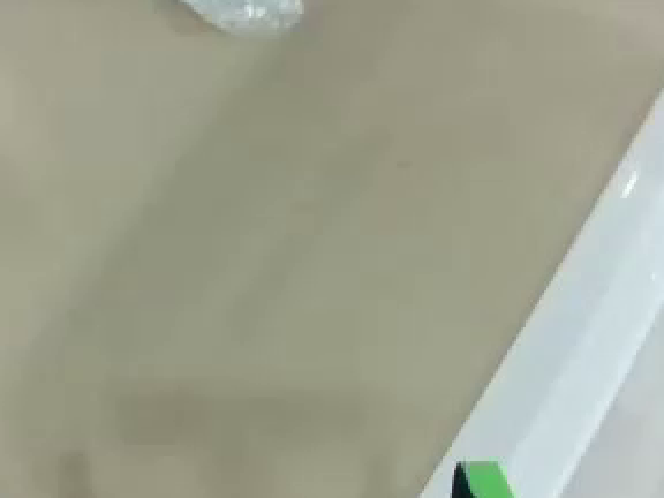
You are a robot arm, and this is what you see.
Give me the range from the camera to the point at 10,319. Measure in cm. 24.7 centimetres
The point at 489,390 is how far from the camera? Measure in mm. 288 millimetres
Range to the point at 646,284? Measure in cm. 20.5 centimetres
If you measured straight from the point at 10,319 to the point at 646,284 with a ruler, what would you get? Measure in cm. 18.5 centimetres
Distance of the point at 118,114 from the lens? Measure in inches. 10.5 inches
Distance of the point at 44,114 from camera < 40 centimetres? Yep
